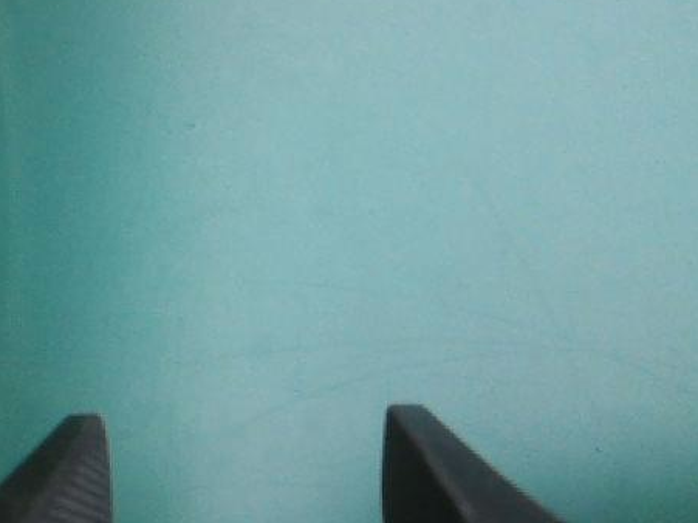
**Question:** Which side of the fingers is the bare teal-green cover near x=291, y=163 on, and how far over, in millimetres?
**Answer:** Right 25 millimetres

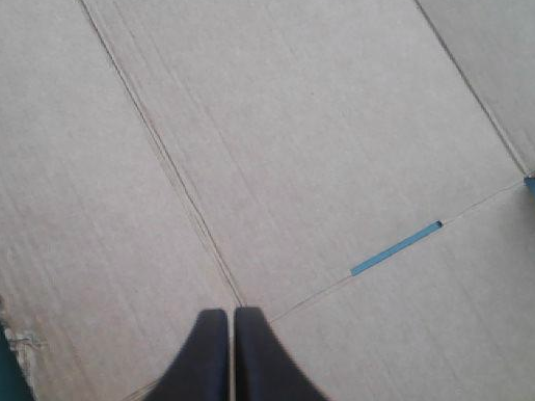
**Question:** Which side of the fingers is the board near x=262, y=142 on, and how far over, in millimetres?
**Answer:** Right 19 millimetres

